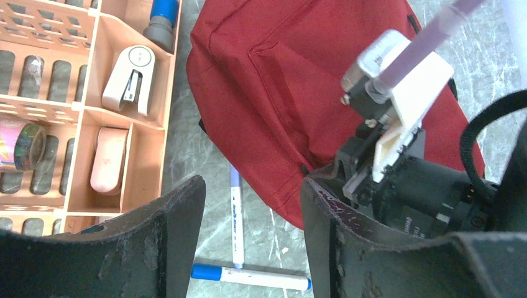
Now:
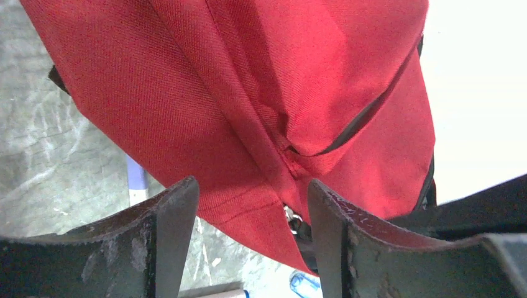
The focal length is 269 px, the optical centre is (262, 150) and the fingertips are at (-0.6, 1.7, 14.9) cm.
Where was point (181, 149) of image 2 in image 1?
[255, 158]
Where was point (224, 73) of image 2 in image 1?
[271, 116]
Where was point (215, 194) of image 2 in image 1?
[272, 184]
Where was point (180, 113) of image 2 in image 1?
[254, 137]
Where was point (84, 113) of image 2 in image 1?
[211, 139]
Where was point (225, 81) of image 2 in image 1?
[272, 120]
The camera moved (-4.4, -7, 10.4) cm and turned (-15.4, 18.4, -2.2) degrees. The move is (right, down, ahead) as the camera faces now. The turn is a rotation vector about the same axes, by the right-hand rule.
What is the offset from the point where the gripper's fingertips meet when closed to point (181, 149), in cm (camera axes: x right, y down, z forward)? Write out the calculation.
Same point in image 1: (255, 158)
Lens distortion: small
Corrected for the turn = (255, 158) rotated by (15.4, -18.4, 2.2) degrees = (164, 80)
Disparity in y = 80 − 149 = -69 px
Pixels from centre = 80 − 150 = -70 px
Depth = (focal length × move down − pixels from centre × move ahead) ÷ disparity = (269 × (-7) − (-70) × 10.4) ÷ (-69) = (-1883 − (-728)) ÷ (-69) = -1155 ÷ (-69) = 16.7 cm
Right of the camera = (x − centre x) × depth ÷ focal length = (181 − 262) × 16.7 ÷ 269 = -5.0 cm
Down from the camera = (y − centre y) × depth ÷ focal length = (149 − 150) × 16.7 ÷ 269 = -0.1 cm
From the fingertips = (right, down, depth) − fingertips = (-5.0, -0.1, 16.7) − (-0.6, 1.7, 14.9) = (-4.4, -1.8, 1.8) cm
Between the fingers? no
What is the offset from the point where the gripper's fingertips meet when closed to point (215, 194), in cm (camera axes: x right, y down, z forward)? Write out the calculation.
Same point in image 1: (272, 184)
Lens distortion: small
Corrected for the turn = (272, 184) rotated by (15.4, -18.4, 2.2) degrees = (183, 109)
Disparity in y = 109 − 194 = -85 px
Pixels from centre = 109 − 150 = -41 px
Depth = (focal length × move down − pixels from centre × move ahead) ÷ disparity = (269 × (-7) − (-41) × 10.4) ÷ (-85) = (-1883 − (-426.4)) ÷ (-85) = -1456.6 ÷ (-85) = 17.1 cm
Right of the camera = (x − centre x) × depth ÷ focal length = (215 − 262) × 17.1 ÷ 269 = -3.0 cm
Down from the camera = (y − centre y) × depth ÷ focal length = (194 − 150) × 17.1 ÷ 269 = 2.8 cm
From the fingertips = (right, down, depth) − fingertips = (-3.0, 2.8, 17.1) − (-0.6, 1.7, 14.9) = (-2.4, 1.1, 2.2) cm
Between the fingers? no
